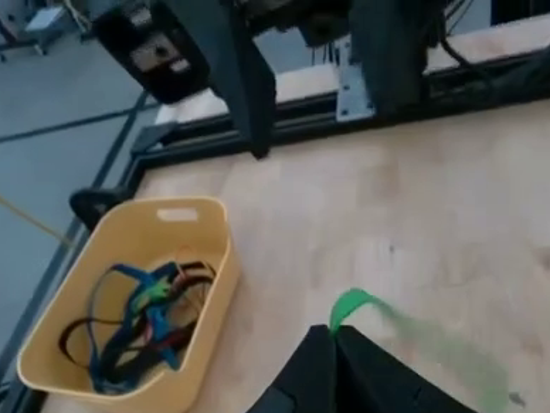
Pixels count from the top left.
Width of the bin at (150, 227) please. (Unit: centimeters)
15.0 cm.
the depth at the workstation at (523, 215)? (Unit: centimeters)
40.8 cm.
